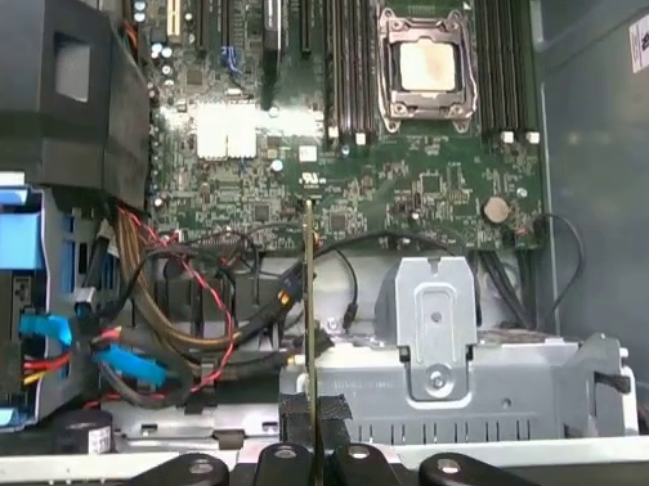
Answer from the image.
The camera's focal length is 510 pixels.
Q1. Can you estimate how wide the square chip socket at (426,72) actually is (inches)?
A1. Somewhere near 2.9 inches.

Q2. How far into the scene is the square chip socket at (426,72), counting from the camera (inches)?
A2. 15.8 inches.

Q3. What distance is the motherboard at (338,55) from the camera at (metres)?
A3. About 0.402 metres.

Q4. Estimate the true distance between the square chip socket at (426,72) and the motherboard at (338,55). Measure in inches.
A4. 2.8 inches

